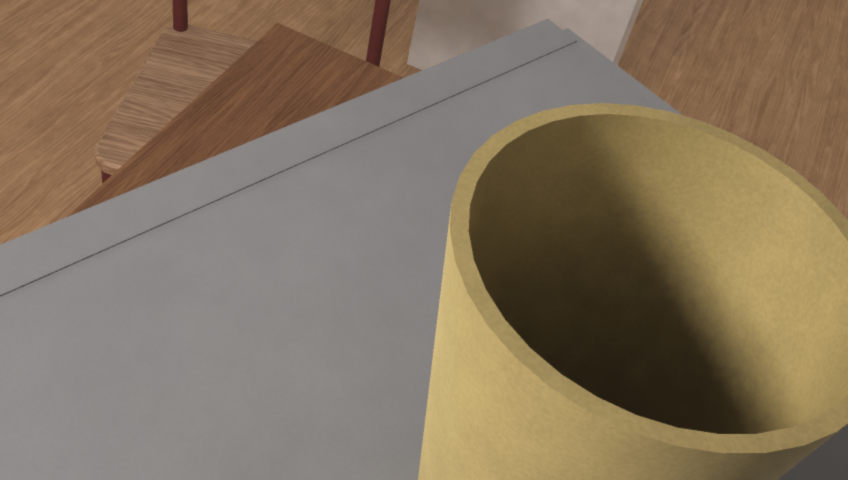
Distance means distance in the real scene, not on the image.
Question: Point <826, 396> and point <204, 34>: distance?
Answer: 187.0 cm

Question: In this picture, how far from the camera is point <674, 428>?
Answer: 13.5 cm

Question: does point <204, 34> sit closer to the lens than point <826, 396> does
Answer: no

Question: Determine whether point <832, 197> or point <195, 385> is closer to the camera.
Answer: point <195, 385>

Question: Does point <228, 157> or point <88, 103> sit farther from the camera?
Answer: point <88, 103>

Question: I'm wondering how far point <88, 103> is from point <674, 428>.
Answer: 243.8 cm

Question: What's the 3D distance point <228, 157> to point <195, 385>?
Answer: 8.2 cm

